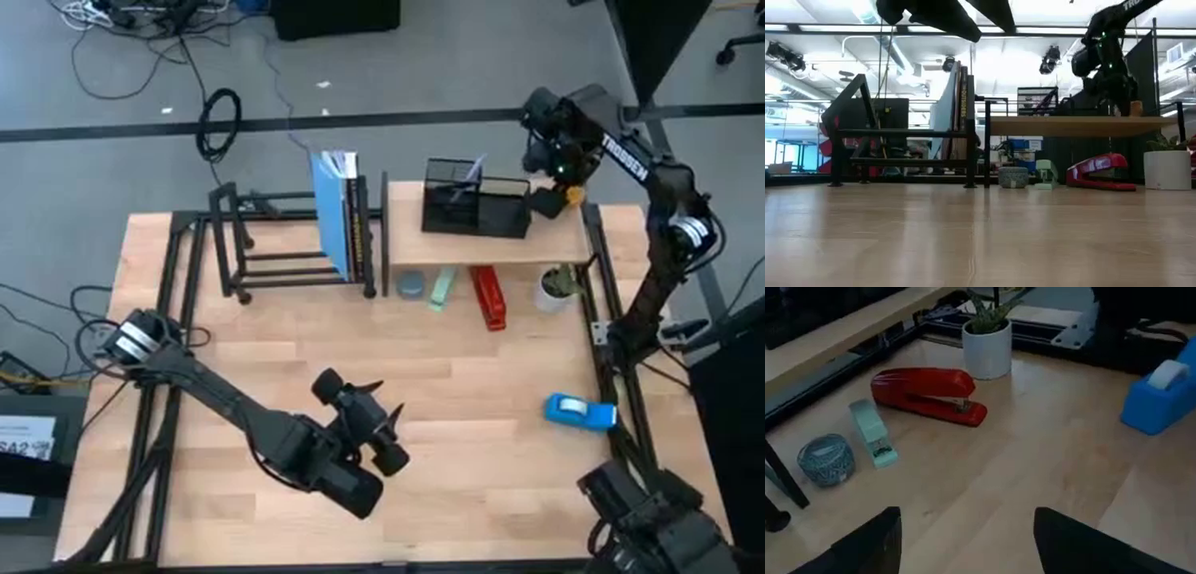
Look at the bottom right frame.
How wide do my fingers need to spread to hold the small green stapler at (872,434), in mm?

Approx. 30 mm.

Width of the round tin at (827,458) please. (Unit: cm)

Approx. 6.0 cm.

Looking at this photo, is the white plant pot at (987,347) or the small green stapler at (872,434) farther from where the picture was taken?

The white plant pot.

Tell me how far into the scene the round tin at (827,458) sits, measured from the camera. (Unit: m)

Approx. 0.365 m.

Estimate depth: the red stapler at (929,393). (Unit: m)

Approx. 0.430 m.

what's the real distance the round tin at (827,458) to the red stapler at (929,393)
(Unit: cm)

Approx. 16.0 cm.

